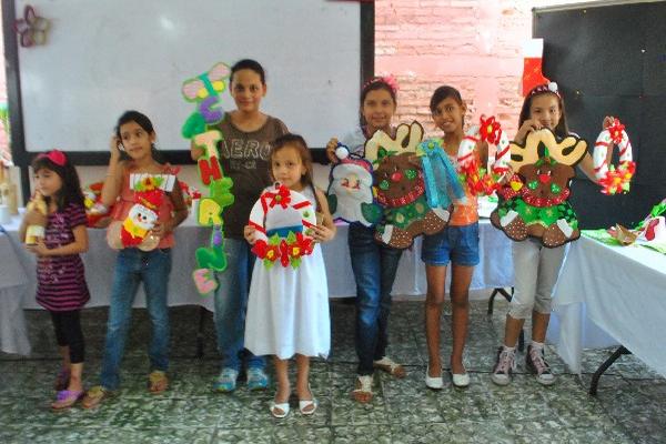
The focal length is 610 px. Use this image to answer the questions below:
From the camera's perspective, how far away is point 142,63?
386 centimetres

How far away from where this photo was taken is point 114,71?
152 inches

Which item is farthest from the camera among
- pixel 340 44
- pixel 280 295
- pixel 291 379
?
pixel 340 44

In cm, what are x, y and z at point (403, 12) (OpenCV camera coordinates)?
(48, -142, 415)

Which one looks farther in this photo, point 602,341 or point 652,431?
point 602,341

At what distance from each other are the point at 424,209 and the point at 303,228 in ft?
1.79

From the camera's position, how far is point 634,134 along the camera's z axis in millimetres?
3588

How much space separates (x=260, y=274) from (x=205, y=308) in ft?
2.76

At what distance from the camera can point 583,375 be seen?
300cm

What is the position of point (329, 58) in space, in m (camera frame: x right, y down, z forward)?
(-0.02, -1.05, 3.93)

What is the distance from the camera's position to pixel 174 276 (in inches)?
126

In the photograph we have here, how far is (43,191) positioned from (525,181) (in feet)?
6.87

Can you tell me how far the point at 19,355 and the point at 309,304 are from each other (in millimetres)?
1807

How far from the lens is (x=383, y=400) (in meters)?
2.77

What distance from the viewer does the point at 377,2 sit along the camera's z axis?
4129 millimetres

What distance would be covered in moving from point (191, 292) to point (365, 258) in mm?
1056

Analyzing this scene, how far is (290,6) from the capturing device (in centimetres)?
387

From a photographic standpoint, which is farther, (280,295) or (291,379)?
(291,379)

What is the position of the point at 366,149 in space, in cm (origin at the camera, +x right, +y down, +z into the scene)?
(15, -31, 262)

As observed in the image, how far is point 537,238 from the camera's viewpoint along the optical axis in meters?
2.75

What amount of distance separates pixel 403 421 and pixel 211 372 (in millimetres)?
1042

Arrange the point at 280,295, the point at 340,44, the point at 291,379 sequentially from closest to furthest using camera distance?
the point at 280,295 → the point at 291,379 → the point at 340,44

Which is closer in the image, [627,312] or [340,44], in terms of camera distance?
[627,312]
